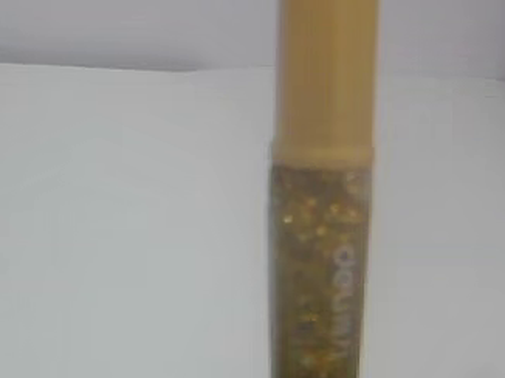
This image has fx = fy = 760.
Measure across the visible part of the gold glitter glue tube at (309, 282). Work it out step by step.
Physical size ≈ 1.2 cm
Endpoints: (272, 280), (362, 285)
Size in pixels = √((362 - 272)² + (285 - 280)²) = 90 px
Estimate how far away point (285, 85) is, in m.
0.09
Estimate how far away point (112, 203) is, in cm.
55.6
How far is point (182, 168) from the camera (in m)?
0.62
